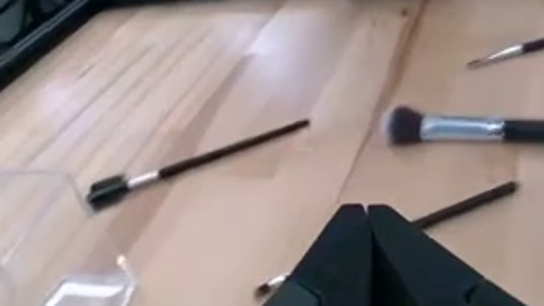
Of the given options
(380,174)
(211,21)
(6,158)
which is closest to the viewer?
(380,174)

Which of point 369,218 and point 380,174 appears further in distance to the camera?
point 380,174

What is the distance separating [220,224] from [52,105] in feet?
0.854

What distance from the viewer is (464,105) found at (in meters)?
0.362

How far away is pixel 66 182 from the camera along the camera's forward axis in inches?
16.62

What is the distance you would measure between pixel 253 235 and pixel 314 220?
3.4 cm

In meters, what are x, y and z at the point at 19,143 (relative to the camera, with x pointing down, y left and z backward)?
(-0.008, 0.200, -0.488)

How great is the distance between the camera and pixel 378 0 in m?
0.511

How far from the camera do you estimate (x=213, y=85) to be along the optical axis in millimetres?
473

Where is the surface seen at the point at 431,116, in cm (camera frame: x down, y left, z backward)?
(-2.2, -9.5, -34.6)

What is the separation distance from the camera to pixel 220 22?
1.874ft

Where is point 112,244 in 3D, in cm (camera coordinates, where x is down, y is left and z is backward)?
(5.3, 9.1, -35.3)

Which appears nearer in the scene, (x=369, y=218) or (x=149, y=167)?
(x=369, y=218)

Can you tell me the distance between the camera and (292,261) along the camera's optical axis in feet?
0.992

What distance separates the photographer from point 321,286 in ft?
0.241

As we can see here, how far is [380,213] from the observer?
0.331 feet

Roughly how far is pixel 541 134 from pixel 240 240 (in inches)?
6.83

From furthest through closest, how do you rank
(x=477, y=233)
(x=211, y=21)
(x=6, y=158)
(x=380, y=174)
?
(x=211, y=21), (x=6, y=158), (x=380, y=174), (x=477, y=233)

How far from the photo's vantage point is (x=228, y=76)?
481 mm

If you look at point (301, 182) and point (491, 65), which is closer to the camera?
point (301, 182)

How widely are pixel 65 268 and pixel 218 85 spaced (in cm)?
18.6

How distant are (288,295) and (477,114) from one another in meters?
0.308

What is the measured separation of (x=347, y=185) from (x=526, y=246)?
104 mm
